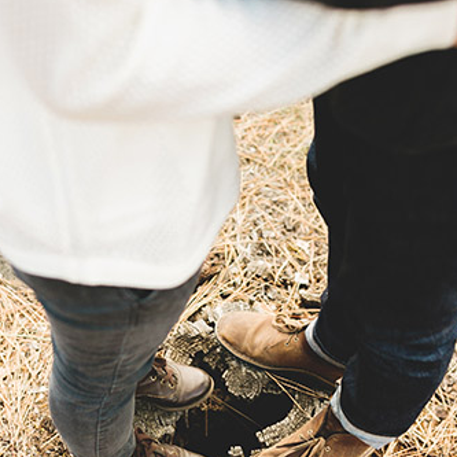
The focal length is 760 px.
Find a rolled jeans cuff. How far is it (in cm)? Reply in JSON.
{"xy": [354, 430], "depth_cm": 124.9}
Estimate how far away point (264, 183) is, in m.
1.862
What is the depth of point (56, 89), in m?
0.599
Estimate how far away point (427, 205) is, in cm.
81.6
